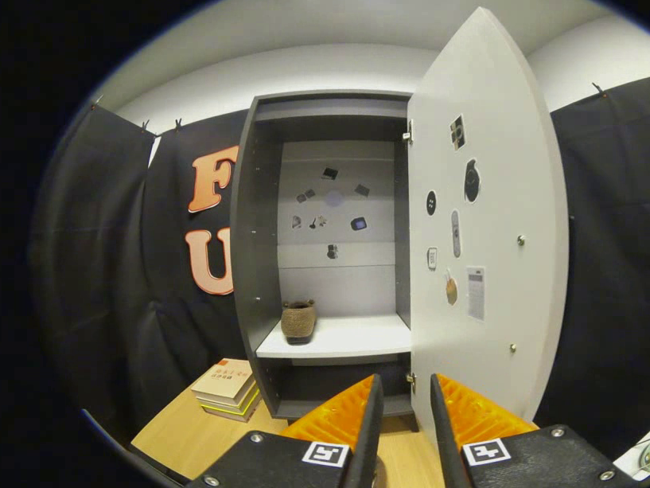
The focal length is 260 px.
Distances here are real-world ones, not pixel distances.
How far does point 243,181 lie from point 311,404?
568mm

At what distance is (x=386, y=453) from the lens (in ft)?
1.280

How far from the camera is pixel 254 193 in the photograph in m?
0.564

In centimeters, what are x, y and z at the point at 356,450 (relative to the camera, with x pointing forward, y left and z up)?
(6.4, -0.3, -8.2)

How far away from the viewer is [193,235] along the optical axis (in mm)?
972

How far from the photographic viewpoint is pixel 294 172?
763 mm

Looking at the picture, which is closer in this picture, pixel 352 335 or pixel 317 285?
pixel 352 335

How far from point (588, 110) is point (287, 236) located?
128.8cm

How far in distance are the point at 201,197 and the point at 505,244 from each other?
106.6 cm

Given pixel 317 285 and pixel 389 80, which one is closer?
pixel 317 285

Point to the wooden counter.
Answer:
(173,442)

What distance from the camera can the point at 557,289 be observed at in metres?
0.109

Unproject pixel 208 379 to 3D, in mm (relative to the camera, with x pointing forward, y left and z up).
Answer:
(632, 393, -432)

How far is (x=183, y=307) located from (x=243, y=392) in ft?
1.786

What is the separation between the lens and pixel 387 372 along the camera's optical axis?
0.616 metres

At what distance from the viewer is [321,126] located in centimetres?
60.4

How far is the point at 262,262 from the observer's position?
2.017 ft
